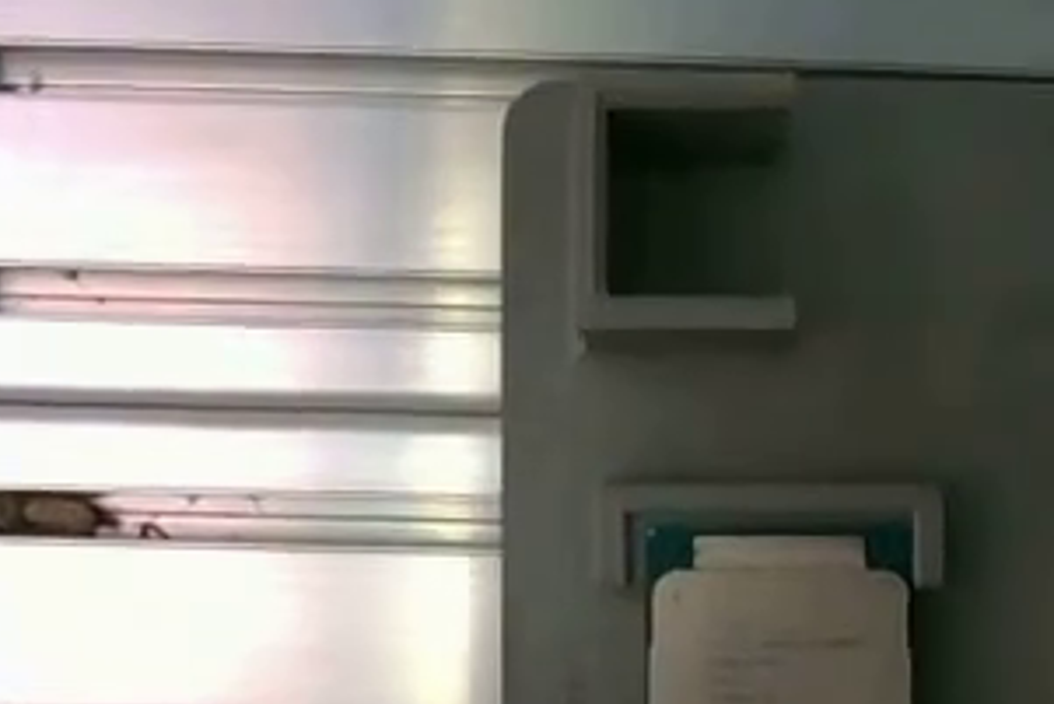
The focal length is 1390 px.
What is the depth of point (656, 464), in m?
0.243
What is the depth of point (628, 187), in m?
0.242
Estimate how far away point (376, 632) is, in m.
0.249
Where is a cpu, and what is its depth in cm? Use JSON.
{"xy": [779, 681], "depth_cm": 23.0}
